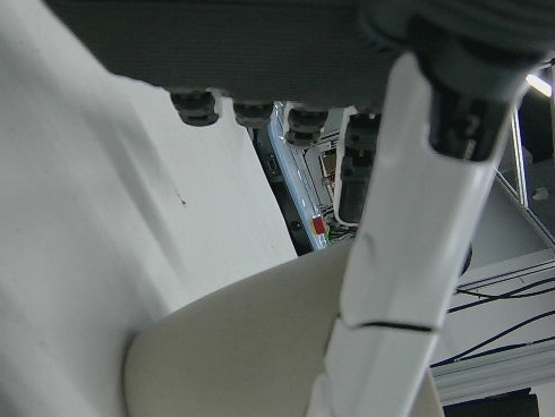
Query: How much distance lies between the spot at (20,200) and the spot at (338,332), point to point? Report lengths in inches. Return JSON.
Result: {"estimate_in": 5}
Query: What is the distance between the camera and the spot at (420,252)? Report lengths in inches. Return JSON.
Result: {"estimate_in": 3}
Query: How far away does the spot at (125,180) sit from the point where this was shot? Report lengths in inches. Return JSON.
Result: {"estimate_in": 10}
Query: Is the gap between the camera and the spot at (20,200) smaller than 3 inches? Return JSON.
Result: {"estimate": false}
